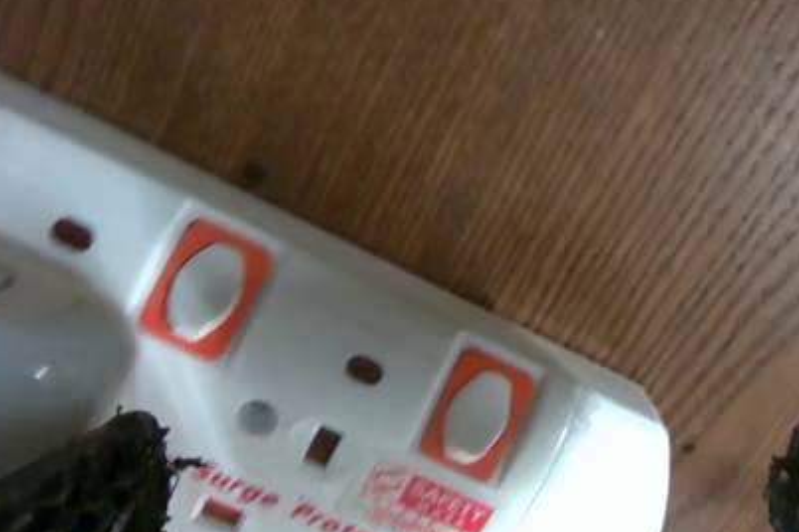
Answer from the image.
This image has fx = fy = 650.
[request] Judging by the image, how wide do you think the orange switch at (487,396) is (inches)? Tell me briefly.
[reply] The orange switch at (487,396): about 0.6 in.
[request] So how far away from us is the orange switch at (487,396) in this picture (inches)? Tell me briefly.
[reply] Close to 4.8 in.
